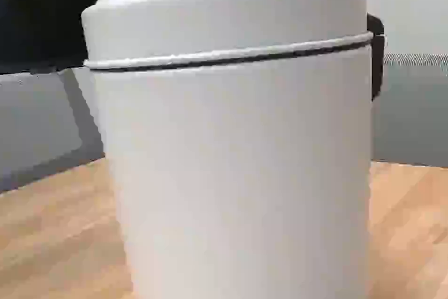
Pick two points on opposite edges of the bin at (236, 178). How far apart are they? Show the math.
Real size: about 14.8 cm
Opposite edges: (110, 175), (369, 172)
Size in pixels = sqrt((369 - 110)^2 + (175 - 172)^2) = 259 px
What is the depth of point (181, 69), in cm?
20.6
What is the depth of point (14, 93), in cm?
113.1
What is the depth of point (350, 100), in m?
0.233
